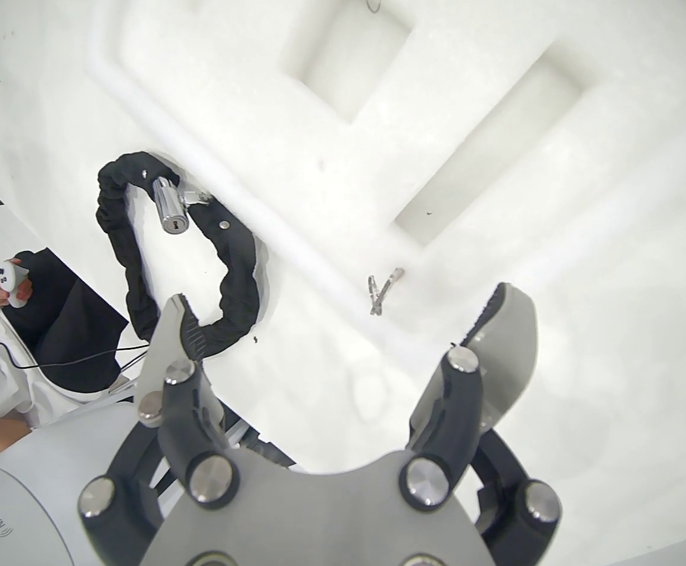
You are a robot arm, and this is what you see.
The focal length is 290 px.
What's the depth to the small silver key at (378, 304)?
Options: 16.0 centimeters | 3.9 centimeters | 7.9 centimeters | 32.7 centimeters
16.0 centimeters
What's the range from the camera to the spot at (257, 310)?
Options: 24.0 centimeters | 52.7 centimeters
24.0 centimeters
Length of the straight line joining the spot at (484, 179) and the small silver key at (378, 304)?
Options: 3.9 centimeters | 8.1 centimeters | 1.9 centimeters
8.1 centimeters
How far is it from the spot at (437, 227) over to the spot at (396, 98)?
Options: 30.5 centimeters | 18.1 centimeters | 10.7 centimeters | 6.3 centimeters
6.3 centimeters
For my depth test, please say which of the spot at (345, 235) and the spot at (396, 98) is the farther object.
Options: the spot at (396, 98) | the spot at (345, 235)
the spot at (345, 235)
